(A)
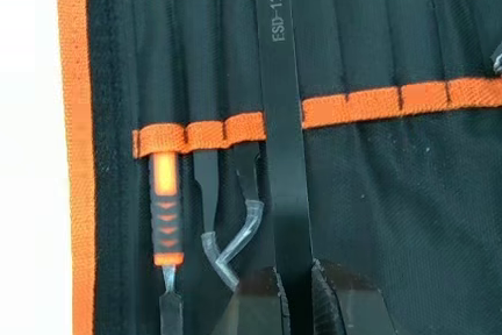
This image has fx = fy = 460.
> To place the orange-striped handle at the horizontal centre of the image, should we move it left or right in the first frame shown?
right
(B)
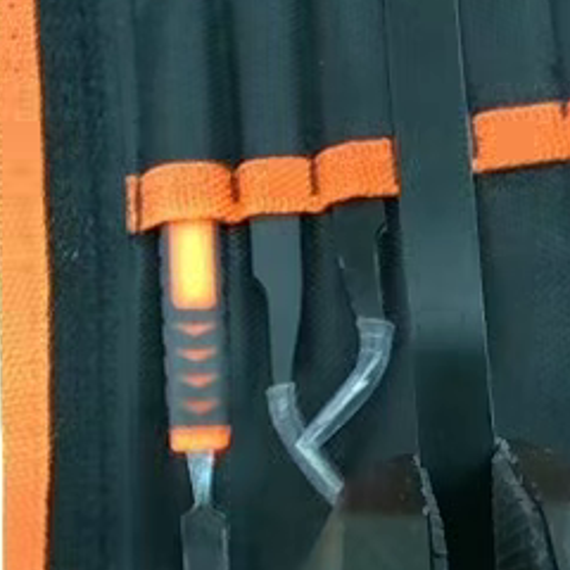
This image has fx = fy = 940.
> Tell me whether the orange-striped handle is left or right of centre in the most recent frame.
left
